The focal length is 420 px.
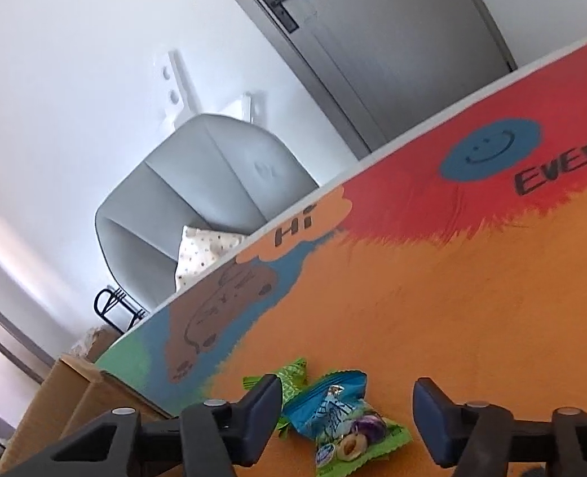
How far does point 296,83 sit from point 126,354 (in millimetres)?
1514

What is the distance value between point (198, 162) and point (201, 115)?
0.119 meters

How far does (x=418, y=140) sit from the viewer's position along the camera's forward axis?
426 mm

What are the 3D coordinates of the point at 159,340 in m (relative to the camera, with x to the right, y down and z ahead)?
(-0.166, 0.120, 0.487)

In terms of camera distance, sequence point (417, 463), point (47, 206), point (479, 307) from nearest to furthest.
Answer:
point (417, 463), point (479, 307), point (47, 206)

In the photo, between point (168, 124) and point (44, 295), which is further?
point (44, 295)

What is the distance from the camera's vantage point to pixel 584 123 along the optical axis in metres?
0.261

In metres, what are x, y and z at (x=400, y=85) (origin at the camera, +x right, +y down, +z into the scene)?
(0.458, -0.693, 1.754)

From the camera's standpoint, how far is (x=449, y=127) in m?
0.403

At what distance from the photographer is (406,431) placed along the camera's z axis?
0.570ft

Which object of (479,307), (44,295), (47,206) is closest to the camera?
(479,307)

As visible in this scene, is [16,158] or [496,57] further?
[16,158]

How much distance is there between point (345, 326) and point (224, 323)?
16.3cm

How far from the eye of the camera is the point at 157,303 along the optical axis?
83.5 centimetres

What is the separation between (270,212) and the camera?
96.5 centimetres

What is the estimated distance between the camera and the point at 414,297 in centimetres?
25.3

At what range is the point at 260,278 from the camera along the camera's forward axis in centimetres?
42.0

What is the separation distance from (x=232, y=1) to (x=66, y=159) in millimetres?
1153

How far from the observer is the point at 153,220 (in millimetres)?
917

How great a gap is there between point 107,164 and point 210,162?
1.312 meters

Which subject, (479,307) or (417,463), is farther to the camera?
(479,307)

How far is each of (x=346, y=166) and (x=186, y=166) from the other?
1.137 m

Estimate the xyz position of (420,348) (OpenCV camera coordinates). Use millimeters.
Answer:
(69, 60, 218)
